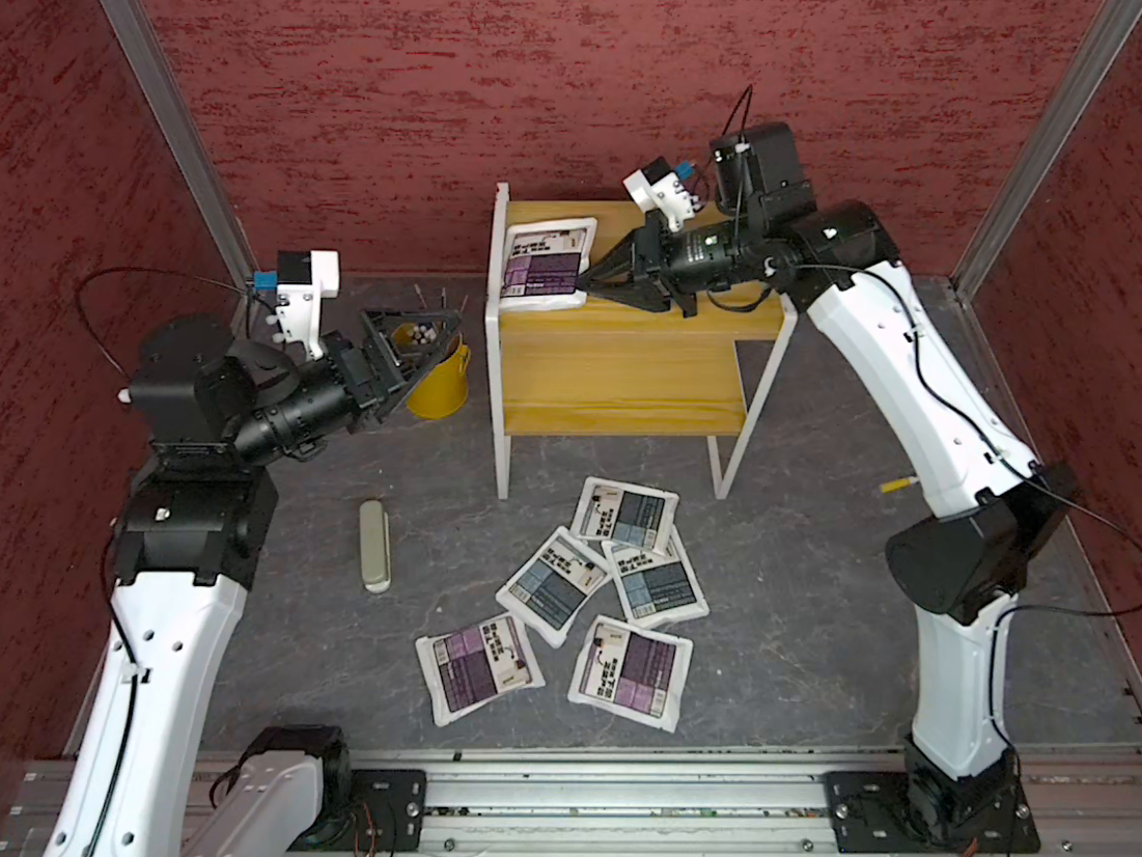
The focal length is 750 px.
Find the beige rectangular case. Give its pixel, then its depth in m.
(377, 531), 0.912 m
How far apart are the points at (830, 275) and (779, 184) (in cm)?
9.9
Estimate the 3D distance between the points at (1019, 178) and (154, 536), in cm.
116.1
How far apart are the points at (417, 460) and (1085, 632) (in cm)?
84.5
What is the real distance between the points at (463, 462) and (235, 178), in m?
0.55
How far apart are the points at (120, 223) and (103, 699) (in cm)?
68.8
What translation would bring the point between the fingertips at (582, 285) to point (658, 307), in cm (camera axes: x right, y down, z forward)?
6.9, 2.3, -3.6
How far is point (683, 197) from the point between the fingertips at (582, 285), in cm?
12.7
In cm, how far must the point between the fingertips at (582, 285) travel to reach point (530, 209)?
16.4
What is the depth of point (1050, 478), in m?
0.50
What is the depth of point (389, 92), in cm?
101.2
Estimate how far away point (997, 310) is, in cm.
120.3
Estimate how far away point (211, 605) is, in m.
0.45
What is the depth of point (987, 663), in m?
0.59
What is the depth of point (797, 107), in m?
1.02
